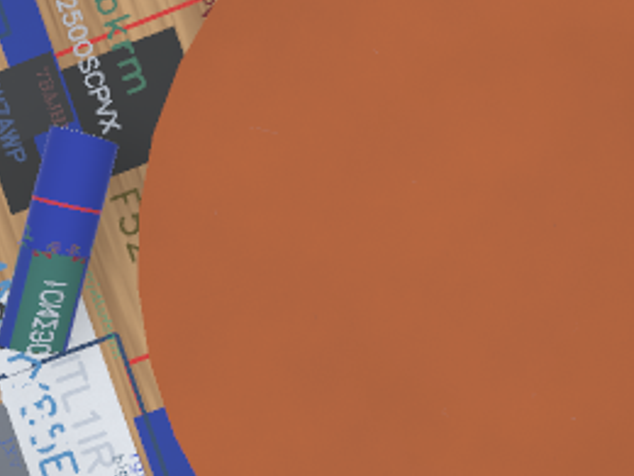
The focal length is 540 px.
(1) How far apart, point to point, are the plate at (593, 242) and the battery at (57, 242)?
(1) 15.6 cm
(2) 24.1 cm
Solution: 1
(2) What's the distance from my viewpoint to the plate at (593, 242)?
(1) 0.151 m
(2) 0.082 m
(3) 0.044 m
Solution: 1
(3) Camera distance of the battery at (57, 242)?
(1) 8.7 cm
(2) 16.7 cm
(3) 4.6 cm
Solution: 2
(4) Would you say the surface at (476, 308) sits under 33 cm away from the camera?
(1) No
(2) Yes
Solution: 2
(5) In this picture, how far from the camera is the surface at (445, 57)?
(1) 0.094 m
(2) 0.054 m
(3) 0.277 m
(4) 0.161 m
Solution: 4
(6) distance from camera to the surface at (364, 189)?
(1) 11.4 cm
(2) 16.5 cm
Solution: 2
